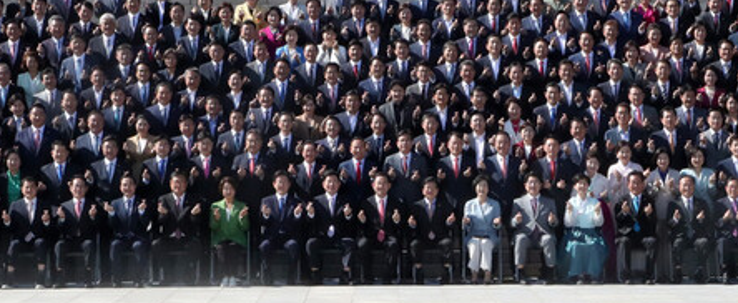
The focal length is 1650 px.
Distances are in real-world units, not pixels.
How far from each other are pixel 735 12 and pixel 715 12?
1.32ft

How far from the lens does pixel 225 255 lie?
57.3 feet

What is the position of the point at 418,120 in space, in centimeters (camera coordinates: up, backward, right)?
(34, -1839, 55)

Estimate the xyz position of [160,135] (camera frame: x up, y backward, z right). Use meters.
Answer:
(0.18, -18.36, -2.32)

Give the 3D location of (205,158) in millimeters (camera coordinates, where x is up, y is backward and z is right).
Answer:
(-80, -17661, -1750)

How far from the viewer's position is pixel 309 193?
1763cm

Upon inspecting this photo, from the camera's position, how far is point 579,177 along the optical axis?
1734 cm

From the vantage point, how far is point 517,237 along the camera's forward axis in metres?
17.3

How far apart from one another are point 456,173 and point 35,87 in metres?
5.09

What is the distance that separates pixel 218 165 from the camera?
17740 mm

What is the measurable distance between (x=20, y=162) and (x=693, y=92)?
7.40 metres

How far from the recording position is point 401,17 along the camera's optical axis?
2023 cm

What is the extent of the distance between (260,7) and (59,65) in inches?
172

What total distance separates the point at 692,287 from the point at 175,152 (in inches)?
221

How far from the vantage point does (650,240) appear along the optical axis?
56.7 feet

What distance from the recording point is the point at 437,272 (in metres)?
17.9

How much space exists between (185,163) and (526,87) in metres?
4.01

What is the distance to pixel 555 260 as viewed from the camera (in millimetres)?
17367
